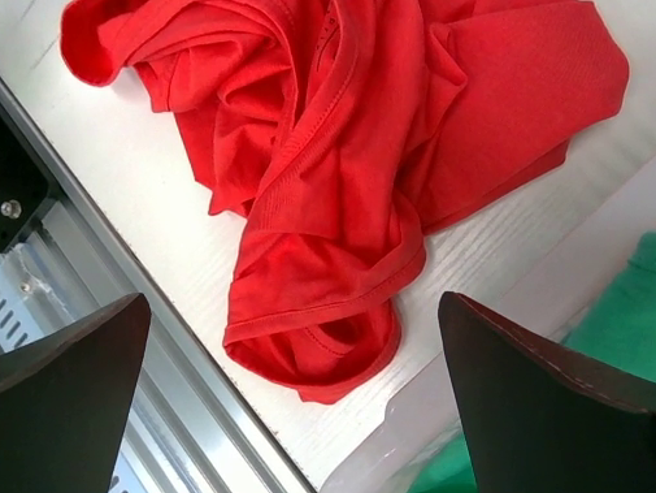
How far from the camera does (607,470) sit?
7.3 centimetres

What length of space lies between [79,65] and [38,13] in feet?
0.399

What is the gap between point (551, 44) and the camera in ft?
0.743

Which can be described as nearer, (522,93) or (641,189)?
(641,189)

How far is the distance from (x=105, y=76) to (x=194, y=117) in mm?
58

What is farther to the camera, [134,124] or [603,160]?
[134,124]

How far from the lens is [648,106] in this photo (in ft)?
0.791

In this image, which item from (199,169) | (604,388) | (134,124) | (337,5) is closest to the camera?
(604,388)

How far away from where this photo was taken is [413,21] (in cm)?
22.9

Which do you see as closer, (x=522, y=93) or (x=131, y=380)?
(x=131, y=380)

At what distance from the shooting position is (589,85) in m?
0.221

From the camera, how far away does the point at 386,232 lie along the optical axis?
0.235m

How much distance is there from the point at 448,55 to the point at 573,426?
190 mm

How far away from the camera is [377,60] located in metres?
0.227

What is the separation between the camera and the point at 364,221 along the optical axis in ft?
0.782

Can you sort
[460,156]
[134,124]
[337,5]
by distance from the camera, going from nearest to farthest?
[337,5], [460,156], [134,124]

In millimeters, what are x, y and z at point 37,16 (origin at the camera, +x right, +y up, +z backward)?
(-220, 174, -367)

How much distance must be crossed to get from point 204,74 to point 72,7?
0.333ft

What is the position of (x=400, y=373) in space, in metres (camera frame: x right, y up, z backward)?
(0.038, -0.067, -0.268)

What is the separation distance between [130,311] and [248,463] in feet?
0.620

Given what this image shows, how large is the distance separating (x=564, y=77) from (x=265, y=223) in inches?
5.82

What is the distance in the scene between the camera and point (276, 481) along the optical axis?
0.931ft

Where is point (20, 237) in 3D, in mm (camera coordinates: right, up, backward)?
(-220, 7, -347)
